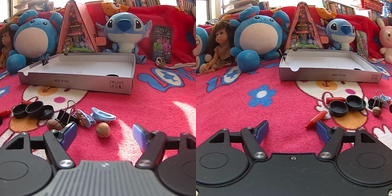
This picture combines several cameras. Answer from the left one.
In reality, the nut at <102, 129> is 0.019 m wide.
In this image, the depth of the nut at <102, 129> is roughly 0.166 m.
